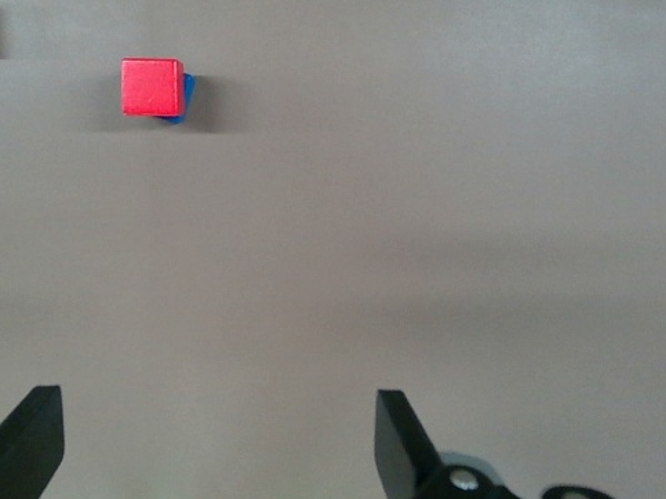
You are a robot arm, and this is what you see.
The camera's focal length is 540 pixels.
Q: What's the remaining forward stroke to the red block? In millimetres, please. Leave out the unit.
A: 324
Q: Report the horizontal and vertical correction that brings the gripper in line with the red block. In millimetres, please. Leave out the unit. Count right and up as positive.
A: [-82, +137]
